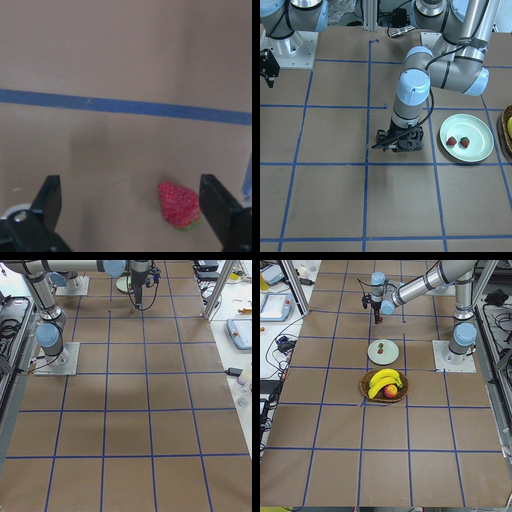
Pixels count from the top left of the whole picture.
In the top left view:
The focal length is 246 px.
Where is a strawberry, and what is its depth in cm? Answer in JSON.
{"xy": [179, 205], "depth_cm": 17.5}
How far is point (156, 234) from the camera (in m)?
0.207
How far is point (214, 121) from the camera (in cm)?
19.1
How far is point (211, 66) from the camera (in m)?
0.183
